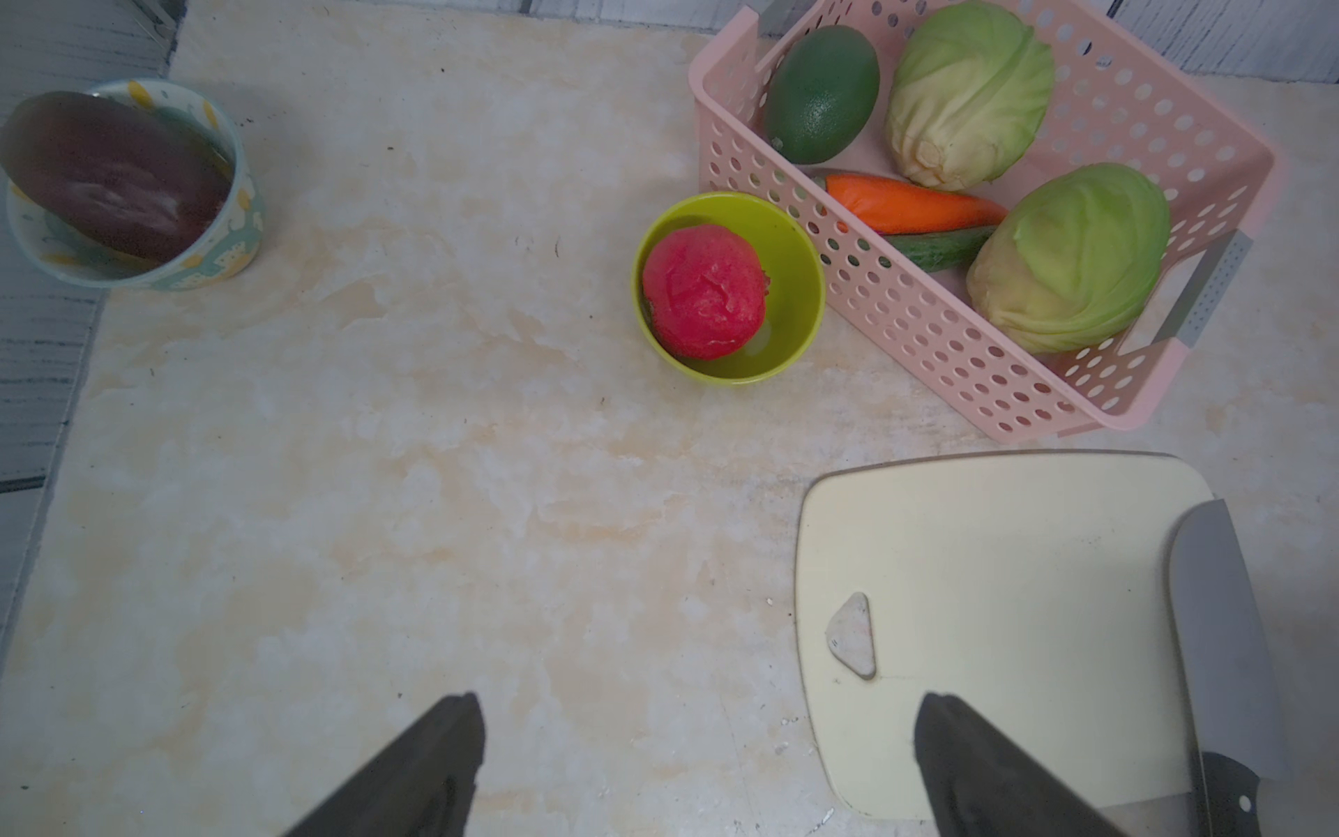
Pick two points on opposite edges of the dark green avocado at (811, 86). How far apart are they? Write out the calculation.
True size ≈ 6.6 cm
Opposite edges: (778, 62), (864, 125)
Size in the image = √((864 − 778)² + (125 − 62)²) = 107 px
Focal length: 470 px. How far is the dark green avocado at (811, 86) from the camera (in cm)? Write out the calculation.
Depth = focal length × true size / size in the image = 470 × 6.6 / 107 = 29.0 cm
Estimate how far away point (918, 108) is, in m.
0.28
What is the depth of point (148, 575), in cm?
26.5
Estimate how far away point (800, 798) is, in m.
0.26
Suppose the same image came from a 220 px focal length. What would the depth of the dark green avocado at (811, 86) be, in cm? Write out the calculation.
Depth = focal length × true size / size in the image = 220 × 6.6 / 107 = 13.6 cm
